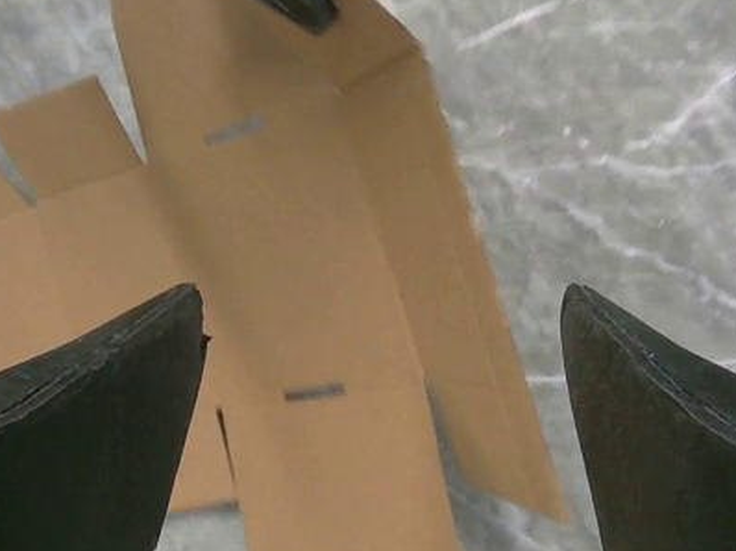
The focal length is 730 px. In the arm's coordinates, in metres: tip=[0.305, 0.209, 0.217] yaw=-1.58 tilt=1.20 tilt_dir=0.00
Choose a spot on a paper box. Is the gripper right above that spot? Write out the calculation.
Paper box: at (300, 189)
Spot straight below the gripper: (397, 377)
Gap right in the picture ~ -0.040 m
Gap up in the picture ~ 0.073 m
Picture right, in the arm's axes = (cos(yaw), sin(yaw)) = (cos(-1.58), sin(-1.58)) = (-0.009, -1.000)
Picture up, in the arm's axes = (-sin(yaw), cos(yaw)) = (1.000, -0.009)
Move = gap right * picture right + gap up * picture up = -0.040 * (-0.009, -1.000) + 0.073 * (1.000, -0.009) = (0.073, 0.039) m
New position = tip + move = (0.305, 0.209) + (0.073, 0.039) = (0.378, 0.248) m
Length of the move = sqrt(0.073**2 + 0.039**2) = 0.083 m
Lined up (within 0.02 m)? 0.083 >= 0.02, so no
